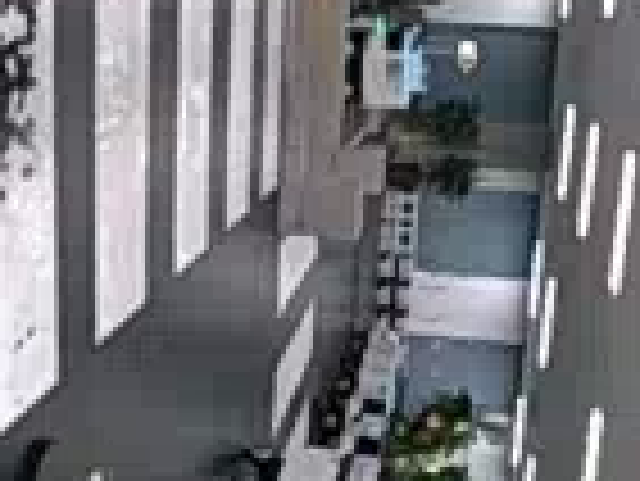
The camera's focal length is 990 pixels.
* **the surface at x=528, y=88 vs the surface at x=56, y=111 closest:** the surface at x=56, y=111
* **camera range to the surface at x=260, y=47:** 18.3 ft
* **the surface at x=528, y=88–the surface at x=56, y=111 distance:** 37.6 ft
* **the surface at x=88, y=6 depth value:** 9.7 ft
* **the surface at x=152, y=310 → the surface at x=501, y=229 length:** 35.2 ft
